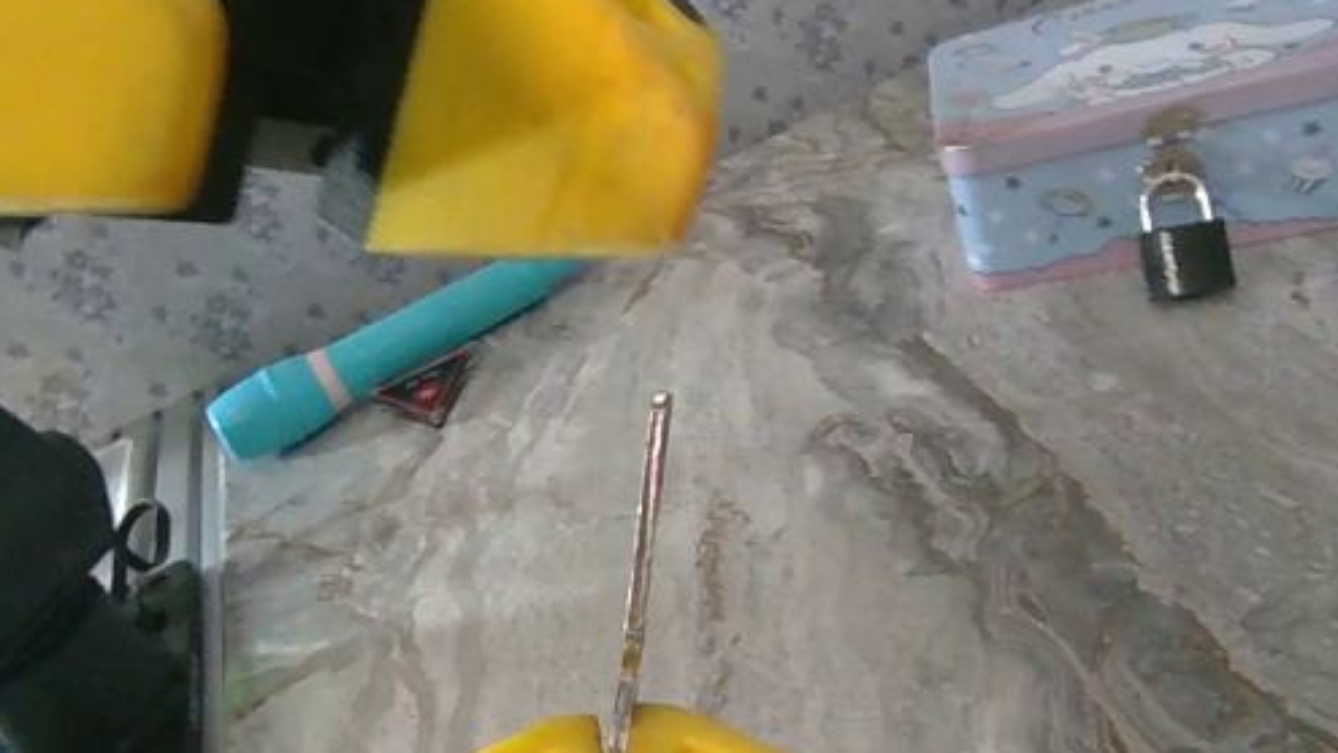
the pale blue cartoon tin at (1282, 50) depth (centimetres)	39.1
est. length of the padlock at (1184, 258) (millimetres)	49
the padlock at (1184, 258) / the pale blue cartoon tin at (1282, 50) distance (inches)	3.3
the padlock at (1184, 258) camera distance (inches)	16.4
